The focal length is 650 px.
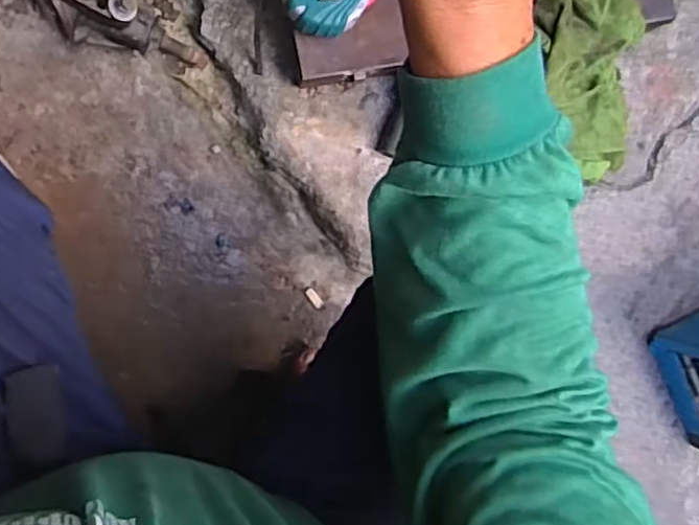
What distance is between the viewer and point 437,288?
0.310 metres

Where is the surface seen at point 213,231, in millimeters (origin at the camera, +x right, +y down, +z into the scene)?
(-154, -38, 732)

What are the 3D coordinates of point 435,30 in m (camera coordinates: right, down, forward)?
(0.033, -0.090, 0.243)

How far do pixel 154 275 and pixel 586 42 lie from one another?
53.1 centimetres

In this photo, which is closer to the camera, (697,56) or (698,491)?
(697,56)

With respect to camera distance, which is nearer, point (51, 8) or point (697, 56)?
point (51, 8)

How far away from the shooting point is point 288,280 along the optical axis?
0.750m

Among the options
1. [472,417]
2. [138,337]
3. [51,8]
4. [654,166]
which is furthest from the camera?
[654,166]

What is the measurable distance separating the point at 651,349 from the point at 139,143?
668 mm

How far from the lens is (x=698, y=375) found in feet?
2.665

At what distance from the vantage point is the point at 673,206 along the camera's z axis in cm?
83.4

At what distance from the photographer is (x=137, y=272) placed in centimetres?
72.0

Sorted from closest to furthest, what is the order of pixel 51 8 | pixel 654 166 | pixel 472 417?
pixel 472 417
pixel 51 8
pixel 654 166

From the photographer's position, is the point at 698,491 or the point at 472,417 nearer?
the point at 472,417

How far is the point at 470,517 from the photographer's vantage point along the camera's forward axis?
0.308 m

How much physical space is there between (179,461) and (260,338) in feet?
1.059

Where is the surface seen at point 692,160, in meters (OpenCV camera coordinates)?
(0.437, -0.134, 0.827)

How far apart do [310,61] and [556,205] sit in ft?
1.329

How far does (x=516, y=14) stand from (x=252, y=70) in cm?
48.0

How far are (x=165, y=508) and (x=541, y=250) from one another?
0.241 meters

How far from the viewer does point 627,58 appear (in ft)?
2.476

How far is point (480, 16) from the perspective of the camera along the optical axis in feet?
0.789

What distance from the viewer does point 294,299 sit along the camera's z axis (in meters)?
0.752
